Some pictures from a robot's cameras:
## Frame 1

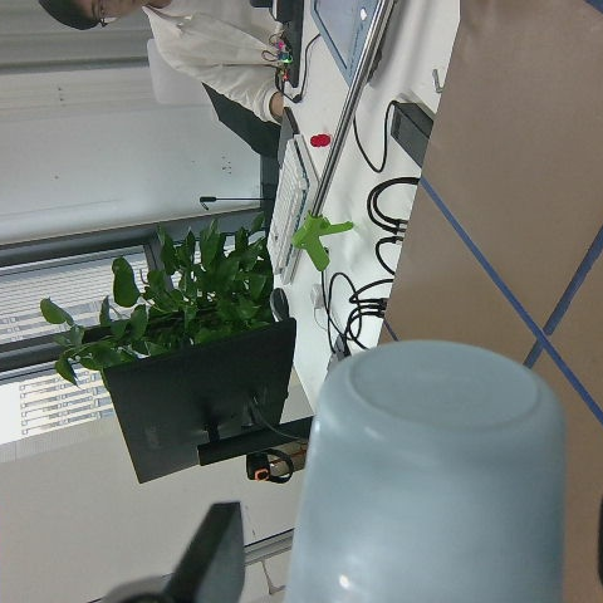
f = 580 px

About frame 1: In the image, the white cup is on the right.
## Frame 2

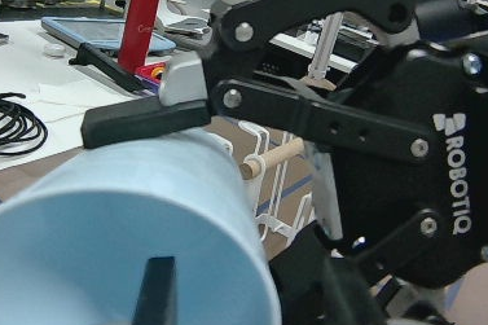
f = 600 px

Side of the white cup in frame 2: left.
